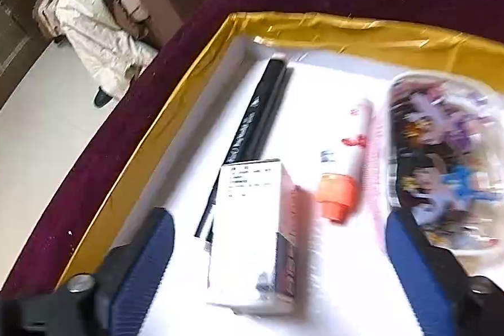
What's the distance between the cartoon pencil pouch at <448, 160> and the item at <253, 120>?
~12.3 centimetres.
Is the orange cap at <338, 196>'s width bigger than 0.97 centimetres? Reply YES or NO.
YES.
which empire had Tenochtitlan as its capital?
the Aztec Empire
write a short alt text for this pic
A gripper reaches over a white tray with gold edging that holds a small box, markers and a case with cartoon figures.
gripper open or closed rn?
open
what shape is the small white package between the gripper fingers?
a rectangular box
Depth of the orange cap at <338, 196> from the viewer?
~17.7 centimetres.
